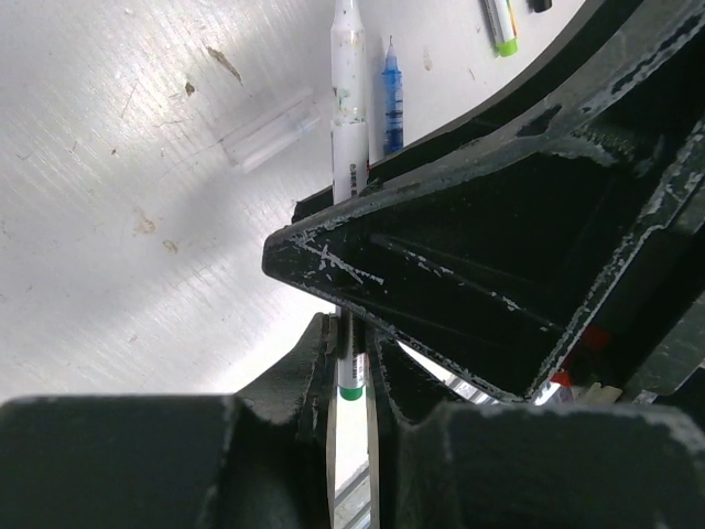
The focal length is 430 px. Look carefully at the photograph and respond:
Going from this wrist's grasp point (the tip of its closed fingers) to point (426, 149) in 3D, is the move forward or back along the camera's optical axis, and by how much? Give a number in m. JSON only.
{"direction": "back", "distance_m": 0.025}

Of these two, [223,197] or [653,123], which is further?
[223,197]

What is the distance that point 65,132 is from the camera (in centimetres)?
14.2

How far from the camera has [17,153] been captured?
13.7 cm

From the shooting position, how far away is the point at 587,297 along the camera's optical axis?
90 mm

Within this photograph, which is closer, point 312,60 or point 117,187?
point 117,187

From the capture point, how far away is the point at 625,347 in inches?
3.94

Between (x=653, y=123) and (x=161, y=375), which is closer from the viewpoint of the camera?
(x=653, y=123)

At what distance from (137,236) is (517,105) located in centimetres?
13.9

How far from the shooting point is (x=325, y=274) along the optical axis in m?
0.117

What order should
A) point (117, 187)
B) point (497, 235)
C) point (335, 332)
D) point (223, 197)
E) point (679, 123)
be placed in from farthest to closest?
point (223, 197), point (117, 187), point (335, 332), point (497, 235), point (679, 123)

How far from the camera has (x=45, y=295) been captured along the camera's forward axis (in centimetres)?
15.4

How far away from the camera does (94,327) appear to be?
16.6 cm

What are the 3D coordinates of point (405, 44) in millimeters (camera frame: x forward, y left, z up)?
(197, -24, 103)

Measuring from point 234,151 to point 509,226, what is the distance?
0.119 m

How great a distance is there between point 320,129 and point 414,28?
0.216 feet

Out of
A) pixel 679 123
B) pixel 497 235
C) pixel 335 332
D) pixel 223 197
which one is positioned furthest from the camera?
pixel 223 197

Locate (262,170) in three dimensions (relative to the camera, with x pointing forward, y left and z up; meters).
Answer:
(0.181, 0.038, 0.041)

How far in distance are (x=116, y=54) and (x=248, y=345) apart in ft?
0.420

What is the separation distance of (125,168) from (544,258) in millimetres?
142

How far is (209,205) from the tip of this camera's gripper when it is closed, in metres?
0.077

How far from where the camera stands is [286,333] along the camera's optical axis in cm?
21.4

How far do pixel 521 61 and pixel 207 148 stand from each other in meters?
0.179

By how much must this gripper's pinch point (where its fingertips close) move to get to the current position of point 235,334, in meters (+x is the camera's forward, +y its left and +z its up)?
(0.050, 0.055, -0.012)

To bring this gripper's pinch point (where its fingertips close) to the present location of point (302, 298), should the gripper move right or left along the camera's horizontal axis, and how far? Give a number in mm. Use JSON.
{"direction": "left", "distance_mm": 25}

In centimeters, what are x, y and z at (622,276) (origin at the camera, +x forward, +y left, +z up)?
(9.0, -5.7, -0.1)

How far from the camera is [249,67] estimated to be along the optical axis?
166 millimetres
